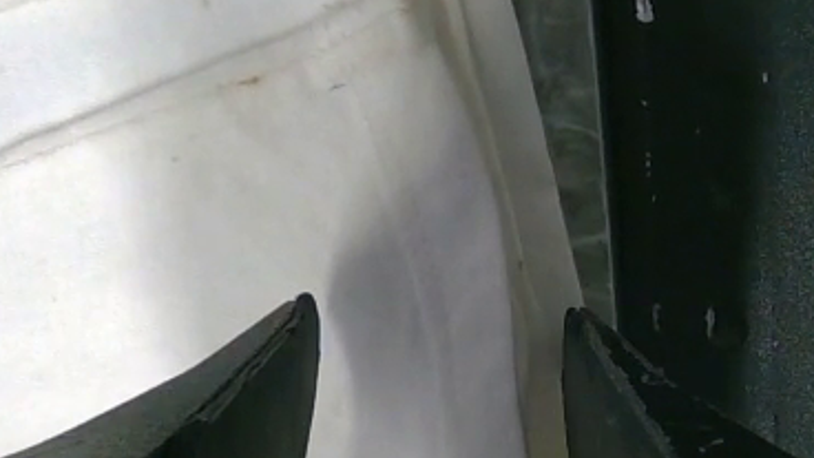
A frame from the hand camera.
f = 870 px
Prompt: What's the z-distance of the cloth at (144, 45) from the camera (cm)?
Response: 16.6 cm

